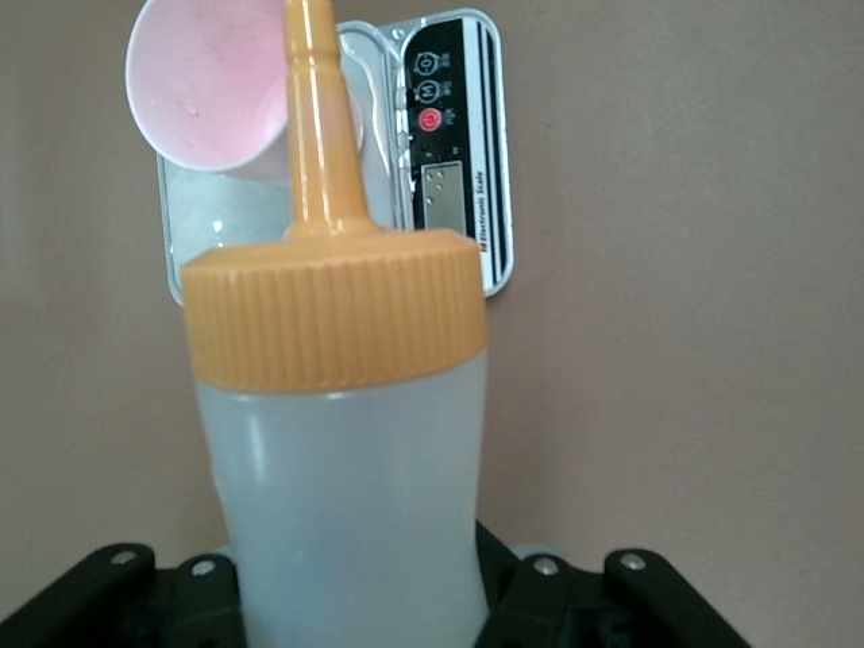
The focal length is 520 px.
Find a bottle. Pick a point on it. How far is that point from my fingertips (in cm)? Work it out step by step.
Where the fingertips would meet: pixel (400, 516), depth: about 16.4 cm
Bottle: pixel (338, 334), depth: about 7.3 cm
Forward = object depth - fingertip depth = 7.3 - 16.4 = -9.1 cm
Right of the fingertips: about -0.3 cm
Down from the fingertips: about -5.9 cm
Straight-line distance = sqrt(forward^2 + right^2 + down^2) = sqrt((-9.1)^2 + (-0.3)^2 + (-5.9)^2) = 10.8 cm
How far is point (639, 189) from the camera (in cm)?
27.0
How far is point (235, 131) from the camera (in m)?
0.226
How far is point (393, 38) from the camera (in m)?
0.278
